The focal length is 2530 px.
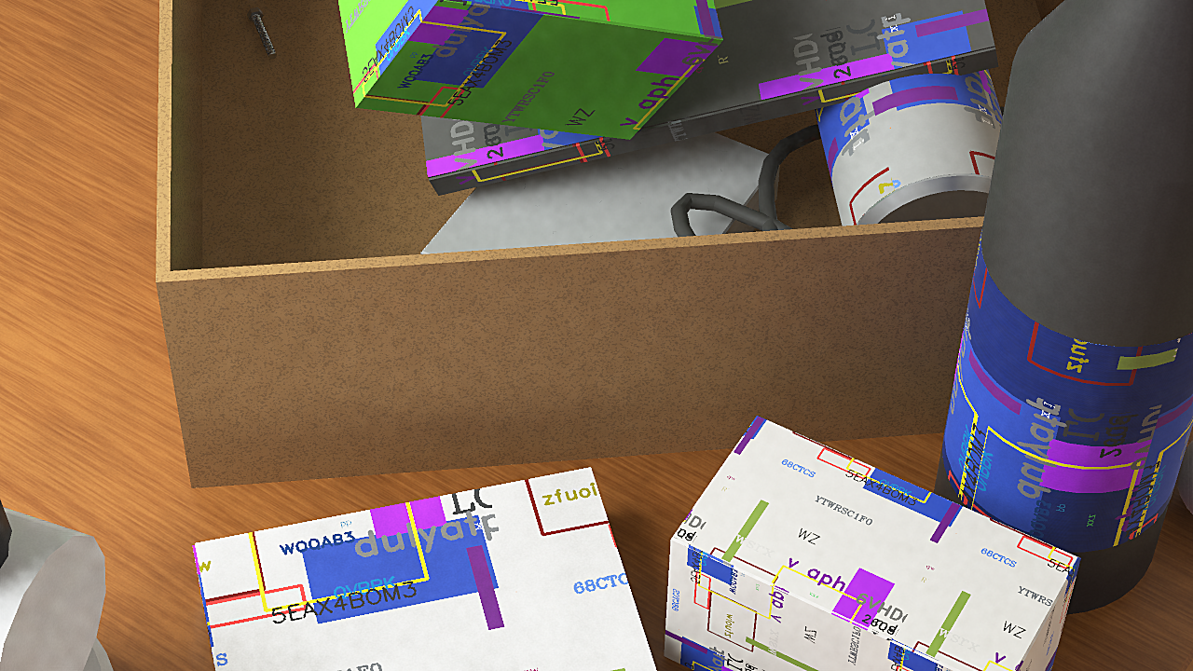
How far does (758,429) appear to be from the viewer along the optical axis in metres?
0.924

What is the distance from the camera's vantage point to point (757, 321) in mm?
957

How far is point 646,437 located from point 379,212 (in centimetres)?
17.3

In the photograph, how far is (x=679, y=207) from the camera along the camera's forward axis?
3.396ft

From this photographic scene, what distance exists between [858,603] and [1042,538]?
9.3 centimetres

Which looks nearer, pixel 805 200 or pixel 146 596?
pixel 146 596

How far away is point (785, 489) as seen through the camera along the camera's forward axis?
0.906 m

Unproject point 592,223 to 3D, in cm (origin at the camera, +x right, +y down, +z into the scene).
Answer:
(-0.2, -4.7, 105.5)

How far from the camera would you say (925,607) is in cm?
87.3

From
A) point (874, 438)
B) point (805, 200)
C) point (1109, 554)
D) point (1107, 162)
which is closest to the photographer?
point (1107, 162)

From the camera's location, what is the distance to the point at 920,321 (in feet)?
3.173

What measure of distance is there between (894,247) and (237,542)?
26.8 cm

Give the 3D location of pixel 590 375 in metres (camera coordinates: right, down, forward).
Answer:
(-0.002, 0.015, 0.970)

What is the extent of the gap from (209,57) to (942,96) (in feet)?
1.149

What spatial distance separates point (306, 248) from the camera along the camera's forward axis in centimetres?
107.9

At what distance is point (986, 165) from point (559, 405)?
7.57 inches

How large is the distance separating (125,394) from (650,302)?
231 mm

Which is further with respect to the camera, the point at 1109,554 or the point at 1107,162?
the point at 1109,554

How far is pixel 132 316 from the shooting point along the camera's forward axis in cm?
105.6

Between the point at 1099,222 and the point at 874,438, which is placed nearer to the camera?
the point at 1099,222

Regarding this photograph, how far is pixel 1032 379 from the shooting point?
87.2 cm

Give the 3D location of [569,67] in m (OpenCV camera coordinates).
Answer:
(-0.011, -0.103, 0.969)

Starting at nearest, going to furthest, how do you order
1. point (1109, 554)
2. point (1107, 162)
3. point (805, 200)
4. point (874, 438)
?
point (1107, 162) → point (1109, 554) → point (874, 438) → point (805, 200)
